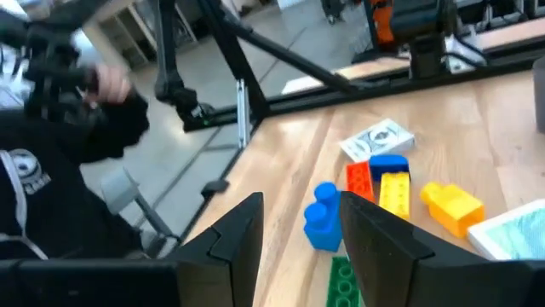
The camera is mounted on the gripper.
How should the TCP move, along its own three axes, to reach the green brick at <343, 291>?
57 mm right, 161 mm down, 107 mm forward
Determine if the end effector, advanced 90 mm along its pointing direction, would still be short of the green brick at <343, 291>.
yes
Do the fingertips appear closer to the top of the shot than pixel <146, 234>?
yes
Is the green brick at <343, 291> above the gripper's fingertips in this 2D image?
no
